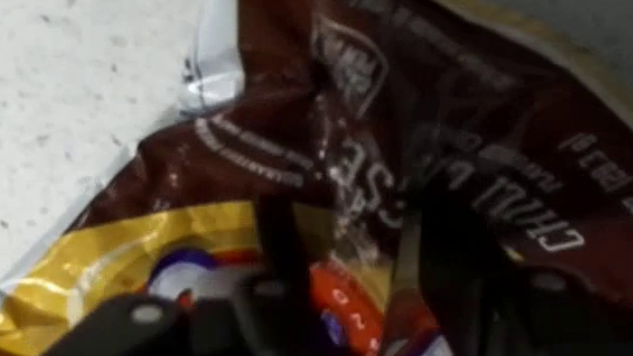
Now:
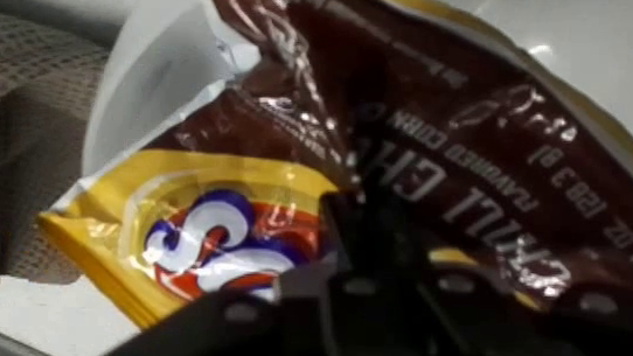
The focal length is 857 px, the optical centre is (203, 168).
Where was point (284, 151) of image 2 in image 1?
moved
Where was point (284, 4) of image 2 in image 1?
moved
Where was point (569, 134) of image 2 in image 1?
moved
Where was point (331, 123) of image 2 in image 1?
moved
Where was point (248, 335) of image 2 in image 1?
on the gripper
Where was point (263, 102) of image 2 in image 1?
moved
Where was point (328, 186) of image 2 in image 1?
moved
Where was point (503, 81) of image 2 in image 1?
moved
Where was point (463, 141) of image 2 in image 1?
moved
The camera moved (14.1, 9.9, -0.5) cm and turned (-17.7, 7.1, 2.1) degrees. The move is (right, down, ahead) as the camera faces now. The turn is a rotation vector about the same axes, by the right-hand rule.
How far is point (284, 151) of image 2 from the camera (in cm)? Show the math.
In image 1: it moved, so can't triangulate
Estimated depth: about 16.5 cm
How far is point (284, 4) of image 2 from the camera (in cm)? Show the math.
In image 1: it moved, so can't triangulate
Estimated depth: about 14.7 cm
